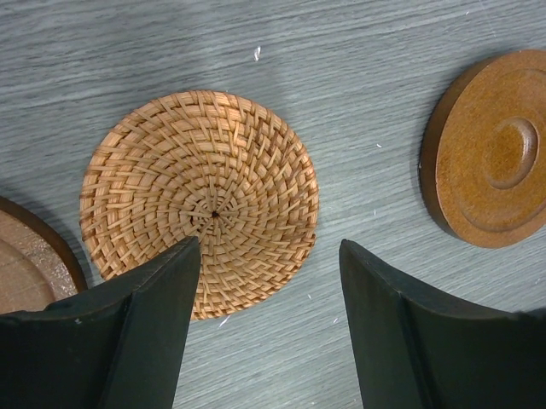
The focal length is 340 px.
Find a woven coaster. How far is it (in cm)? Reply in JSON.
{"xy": [206, 165], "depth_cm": 14.4}
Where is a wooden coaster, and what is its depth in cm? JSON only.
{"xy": [482, 174], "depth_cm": 18.4}
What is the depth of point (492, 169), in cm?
18.6
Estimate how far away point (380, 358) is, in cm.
9.3
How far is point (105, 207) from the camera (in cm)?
13.5
